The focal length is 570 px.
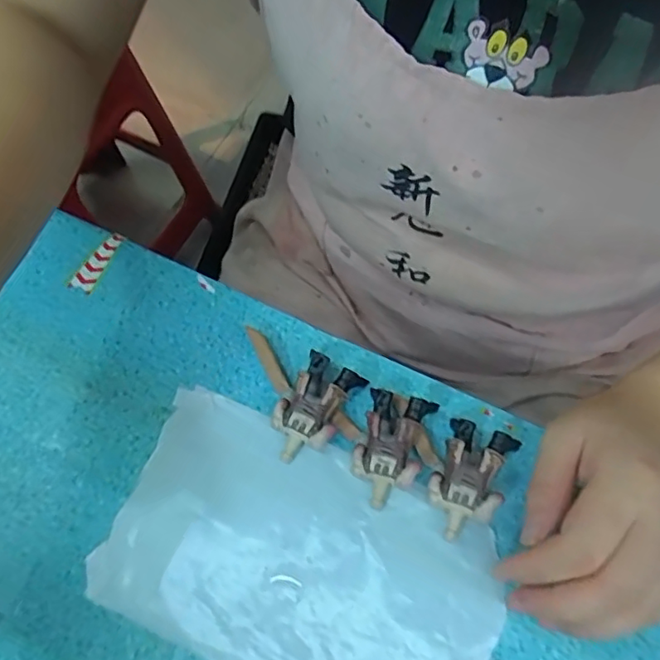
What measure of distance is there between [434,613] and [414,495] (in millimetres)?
56

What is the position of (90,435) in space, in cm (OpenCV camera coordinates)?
(-13.6, 6.0, 32.2)

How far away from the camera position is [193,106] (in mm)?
1423

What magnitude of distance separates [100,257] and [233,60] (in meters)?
1.278

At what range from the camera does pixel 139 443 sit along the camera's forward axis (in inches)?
12.57

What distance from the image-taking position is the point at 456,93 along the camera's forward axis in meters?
0.234

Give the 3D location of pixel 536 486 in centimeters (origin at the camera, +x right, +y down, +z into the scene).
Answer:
(9.8, 7.4, 27.0)

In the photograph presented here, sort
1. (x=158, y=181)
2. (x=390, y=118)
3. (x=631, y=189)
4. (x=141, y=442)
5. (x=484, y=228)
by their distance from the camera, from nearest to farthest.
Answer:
(x=631, y=189)
(x=390, y=118)
(x=484, y=228)
(x=141, y=442)
(x=158, y=181)

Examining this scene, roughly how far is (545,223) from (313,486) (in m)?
0.176

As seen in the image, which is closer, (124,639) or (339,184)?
(124,639)

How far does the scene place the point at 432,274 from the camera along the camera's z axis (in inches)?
13.98

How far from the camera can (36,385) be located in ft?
1.090

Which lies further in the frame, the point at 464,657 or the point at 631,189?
the point at 464,657

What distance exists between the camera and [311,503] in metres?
0.300

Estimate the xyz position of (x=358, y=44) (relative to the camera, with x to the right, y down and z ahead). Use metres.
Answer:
(0.012, -0.120, 0.239)

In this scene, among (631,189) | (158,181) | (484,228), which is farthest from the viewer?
(158,181)

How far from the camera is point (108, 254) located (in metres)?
0.374

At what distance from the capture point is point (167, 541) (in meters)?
0.295

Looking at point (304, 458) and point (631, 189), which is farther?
point (304, 458)

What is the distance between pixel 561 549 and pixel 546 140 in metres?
0.170

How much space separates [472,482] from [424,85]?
0.617 feet

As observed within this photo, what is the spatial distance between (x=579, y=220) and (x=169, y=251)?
94.6cm

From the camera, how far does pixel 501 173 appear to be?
248 mm
